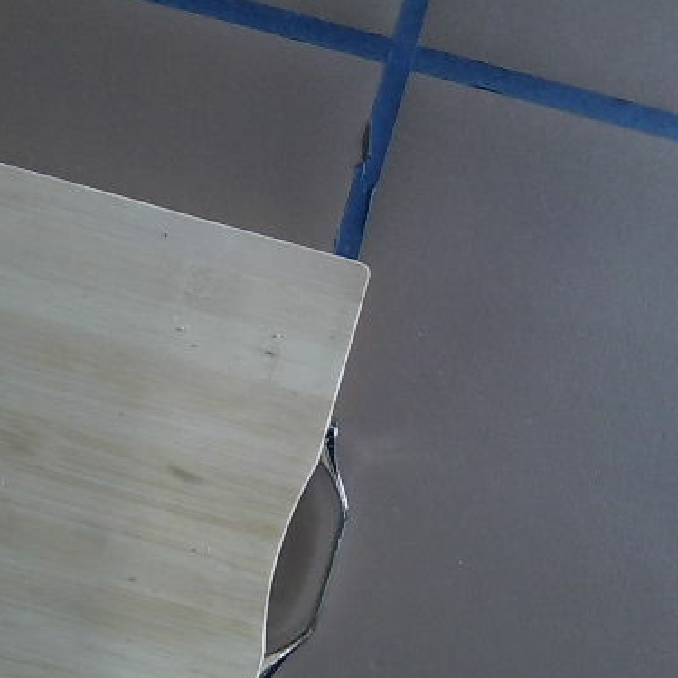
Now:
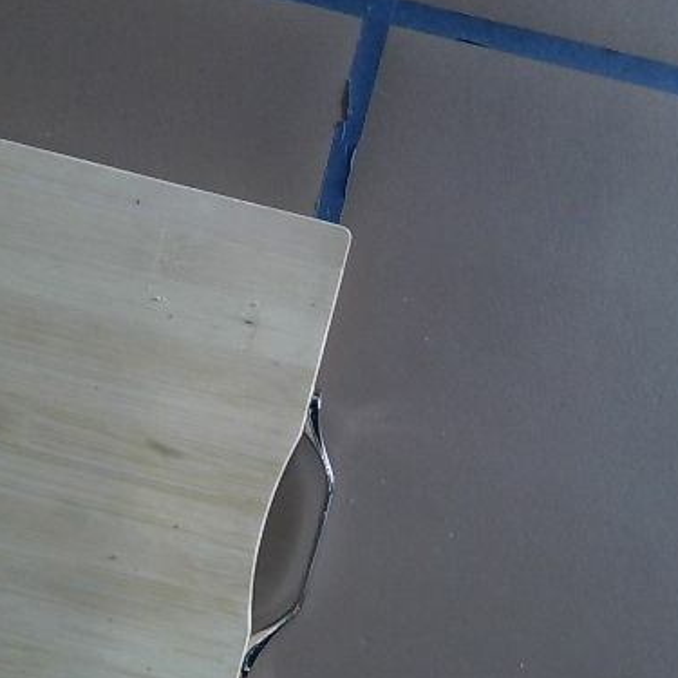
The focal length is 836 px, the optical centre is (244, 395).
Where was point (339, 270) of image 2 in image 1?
[357, 304]
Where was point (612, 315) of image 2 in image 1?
[618, 353]
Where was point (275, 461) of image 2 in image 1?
[292, 489]
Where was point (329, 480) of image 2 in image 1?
[344, 507]
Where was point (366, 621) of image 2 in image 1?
[376, 645]
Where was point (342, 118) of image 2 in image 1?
[362, 159]
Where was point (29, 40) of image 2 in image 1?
[63, 78]
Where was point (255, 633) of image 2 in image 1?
[269, 655]
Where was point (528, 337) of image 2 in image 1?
[538, 372]
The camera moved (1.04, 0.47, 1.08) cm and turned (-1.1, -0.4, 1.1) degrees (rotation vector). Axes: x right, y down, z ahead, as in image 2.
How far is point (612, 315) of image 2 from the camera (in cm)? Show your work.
Match in image 1: (618, 353)
Lens distortion: small
Without the rotation = (618, 353) rotated by (1.1, 0.4, -1.1) degrees = (624, 329)
Disparity in y = 329 - 315 = 14 px
Pixels from centre = 329 - 395 = -66 px
Depth = (focal length · move down - pixels from centre · move ahead) / disparity = (836 · 0.47 - (-66) · 1.08) / 14 = (392.92 - (-71.28)) / 14 = 464.2 / 14 = 33.2 cm
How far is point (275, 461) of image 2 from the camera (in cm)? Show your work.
Match in image 1: (292, 489)
Lens distortion: small
Without the rotation = (292, 489) rotated by (1.1, 0.4, -1.1) degrees = (299, 472)
Disparity in x = 299 - 275 = 24 px
Pixels from centre = 299 - 244 = 55 px
Depth = (focal length · move right - pixels from centre · move ahead) / disparity = (836 · 1.04 - 55 · 1.08) / 24 = (869.44 - 59.4) / 24 = 810.04 / 24 = 33.8 cm
